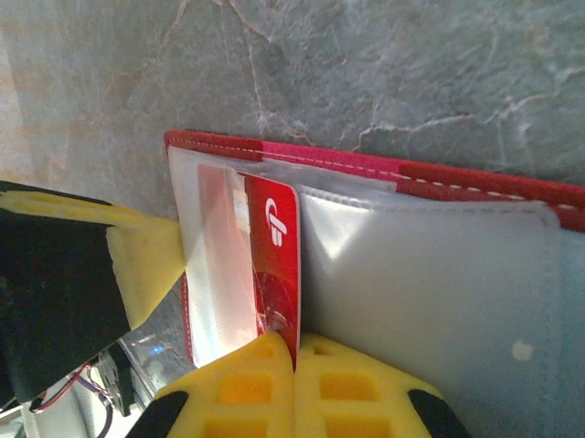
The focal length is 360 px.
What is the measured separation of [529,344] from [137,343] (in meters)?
0.268

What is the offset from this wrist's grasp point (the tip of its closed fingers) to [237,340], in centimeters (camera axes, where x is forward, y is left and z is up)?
(2.0, 1.9, -0.4)

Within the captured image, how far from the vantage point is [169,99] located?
0.446 feet

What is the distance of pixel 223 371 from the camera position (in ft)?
0.233

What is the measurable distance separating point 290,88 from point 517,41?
0.050 m

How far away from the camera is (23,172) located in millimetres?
542

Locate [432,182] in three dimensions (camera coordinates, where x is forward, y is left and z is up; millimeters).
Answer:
(63, -24, 6)

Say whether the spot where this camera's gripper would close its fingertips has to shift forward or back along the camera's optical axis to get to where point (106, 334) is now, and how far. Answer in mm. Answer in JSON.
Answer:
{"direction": "forward", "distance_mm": 18}

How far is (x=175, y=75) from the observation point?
128 mm

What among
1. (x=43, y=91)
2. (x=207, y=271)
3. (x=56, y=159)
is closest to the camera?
(x=207, y=271)

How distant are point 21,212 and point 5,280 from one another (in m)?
0.020

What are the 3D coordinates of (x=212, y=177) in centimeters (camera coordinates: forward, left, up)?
(10.6, 2.5, 1.1)

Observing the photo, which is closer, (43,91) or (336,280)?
(336,280)

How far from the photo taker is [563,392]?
0.053 metres

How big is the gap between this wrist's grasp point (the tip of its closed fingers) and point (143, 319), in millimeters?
57

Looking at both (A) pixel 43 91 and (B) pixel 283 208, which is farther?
(A) pixel 43 91

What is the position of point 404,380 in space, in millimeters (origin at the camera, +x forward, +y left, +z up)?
(67, -20, -31)

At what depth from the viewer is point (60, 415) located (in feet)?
1.578

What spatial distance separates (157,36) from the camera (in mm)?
132

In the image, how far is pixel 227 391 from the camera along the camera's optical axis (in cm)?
7.0

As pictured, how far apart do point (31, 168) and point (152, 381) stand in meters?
0.389

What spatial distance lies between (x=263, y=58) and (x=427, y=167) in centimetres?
5.3

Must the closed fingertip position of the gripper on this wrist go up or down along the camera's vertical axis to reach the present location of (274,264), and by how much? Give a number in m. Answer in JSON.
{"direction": "up", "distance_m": 0.024}

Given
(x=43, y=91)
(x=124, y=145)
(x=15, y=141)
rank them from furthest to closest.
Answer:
1. (x=15, y=141)
2. (x=43, y=91)
3. (x=124, y=145)

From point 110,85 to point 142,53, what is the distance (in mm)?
48

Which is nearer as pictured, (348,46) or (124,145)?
(348,46)

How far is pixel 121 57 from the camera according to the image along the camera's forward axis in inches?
6.40
